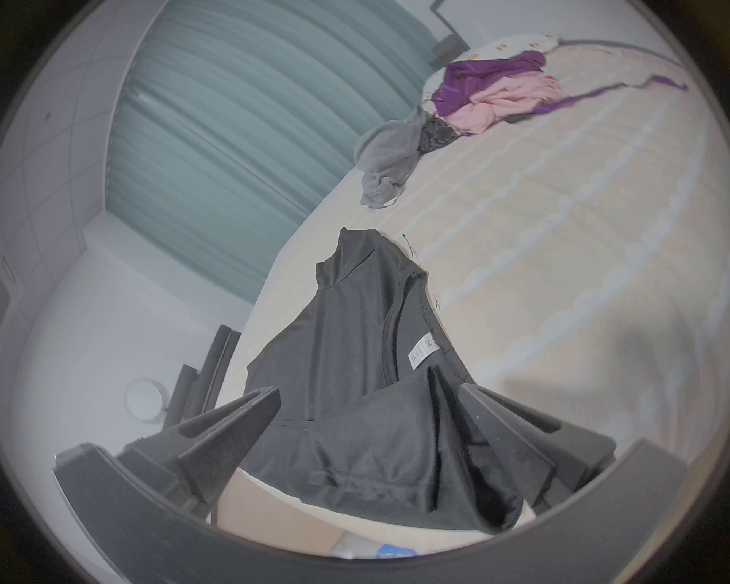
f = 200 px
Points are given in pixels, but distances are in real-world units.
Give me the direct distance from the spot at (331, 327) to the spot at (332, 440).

Approximately 0.164 m.

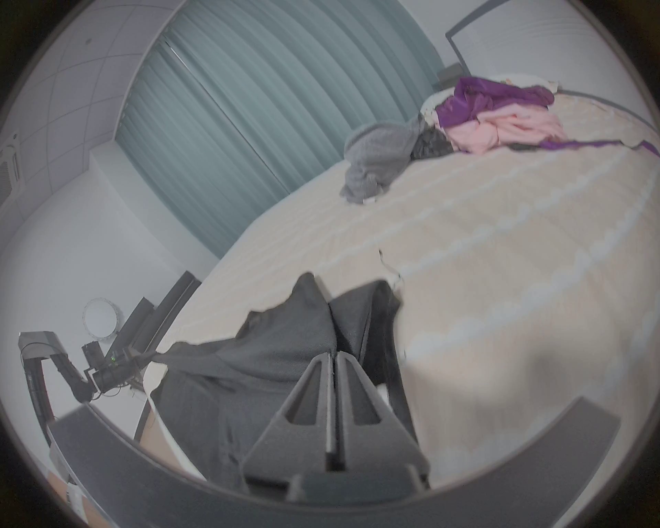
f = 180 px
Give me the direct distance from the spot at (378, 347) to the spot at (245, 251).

Approximately 0.714 m.

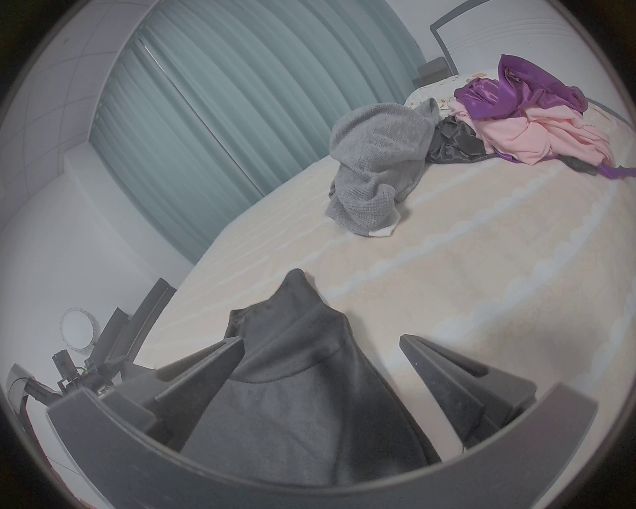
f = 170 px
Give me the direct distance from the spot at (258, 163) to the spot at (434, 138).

Approximately 1.392 m.

